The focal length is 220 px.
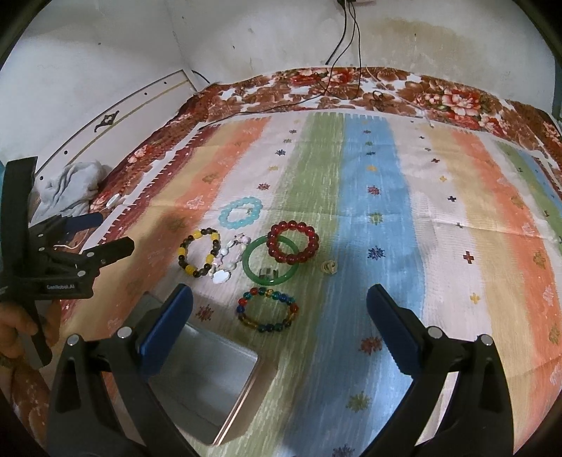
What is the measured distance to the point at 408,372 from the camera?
57 mm

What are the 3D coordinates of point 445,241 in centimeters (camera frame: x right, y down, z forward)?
(22.6, 1.9, 23.3)

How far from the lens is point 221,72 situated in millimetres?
954

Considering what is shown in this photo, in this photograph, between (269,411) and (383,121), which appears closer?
(269,411)

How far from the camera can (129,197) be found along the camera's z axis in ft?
1.553

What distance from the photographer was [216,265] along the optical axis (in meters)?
0.284

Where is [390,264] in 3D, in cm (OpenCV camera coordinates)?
(13.2, 4.5, 23.6)

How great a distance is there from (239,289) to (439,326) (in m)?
0.241

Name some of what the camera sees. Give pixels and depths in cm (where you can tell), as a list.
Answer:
- open metal tin (211, 373): 13.2 cm
- green bangle (246, 265)
- grey cloth (70, 186)

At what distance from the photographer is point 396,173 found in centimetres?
34.4

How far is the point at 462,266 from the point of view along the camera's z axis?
20.4 cm

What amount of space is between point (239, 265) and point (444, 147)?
520 mm

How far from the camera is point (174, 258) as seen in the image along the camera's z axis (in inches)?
11.91

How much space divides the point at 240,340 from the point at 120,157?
2.973 feet

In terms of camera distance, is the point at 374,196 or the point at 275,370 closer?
the point at 275,370

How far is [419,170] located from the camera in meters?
0.337

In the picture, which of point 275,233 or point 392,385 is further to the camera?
point 275,233

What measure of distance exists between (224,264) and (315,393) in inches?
7.82
